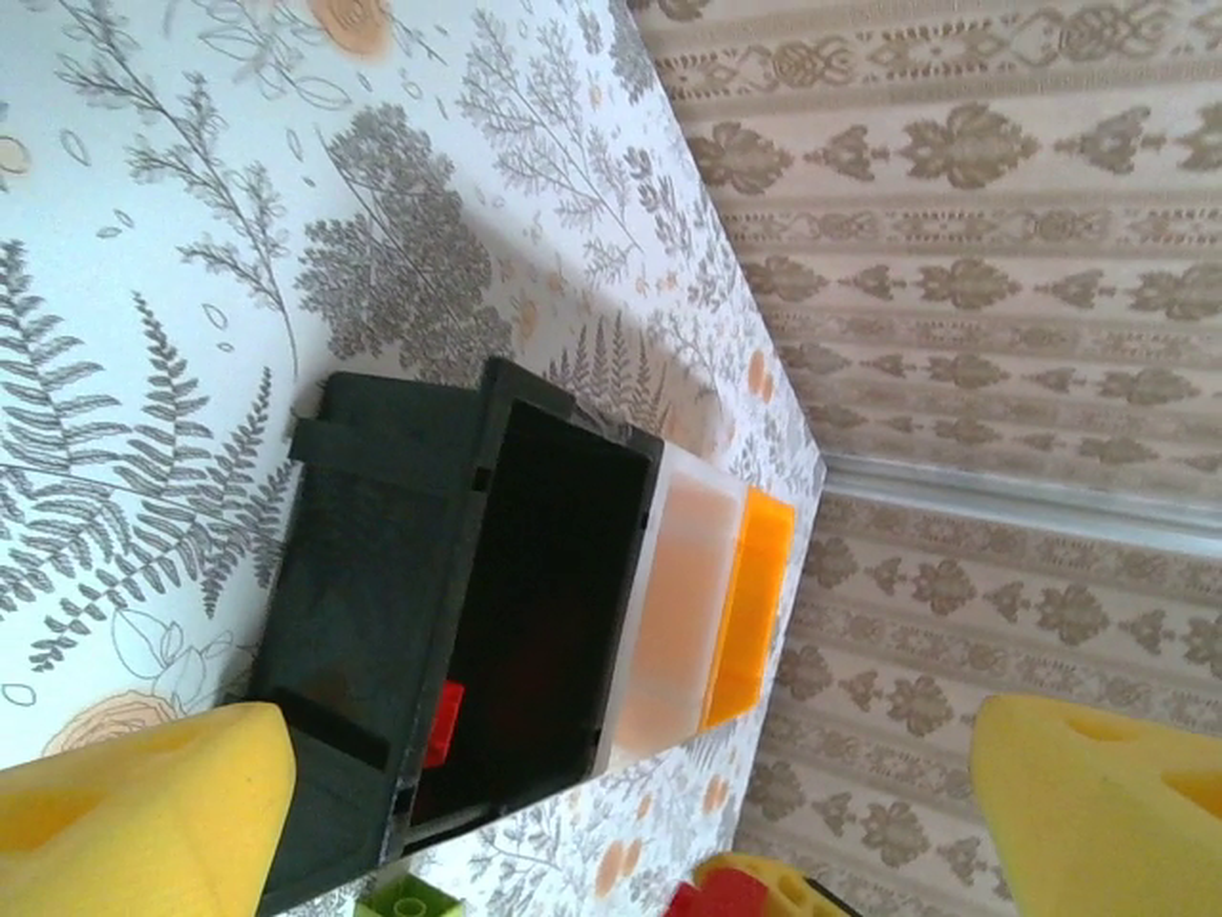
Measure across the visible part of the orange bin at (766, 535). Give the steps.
Real size ≈ 15.5 cm
Edge pixels: (728, 718), (773, 497)
Apparent size = sqrt((773 - 728)^2 + (718 - 497)^2) = 226 px
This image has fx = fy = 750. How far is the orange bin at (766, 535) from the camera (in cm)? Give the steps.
Distance = focal length * real size / apparent size = 750 * 15.5 / 226 = 51.4 cm
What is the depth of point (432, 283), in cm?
28.8
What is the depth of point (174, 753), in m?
0.076
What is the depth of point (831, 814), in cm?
84.3
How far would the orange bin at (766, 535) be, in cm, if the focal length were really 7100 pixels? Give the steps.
Distance = focal length * real size / apparent size = 7100 * 15.5 / 226 = 486.9 cm
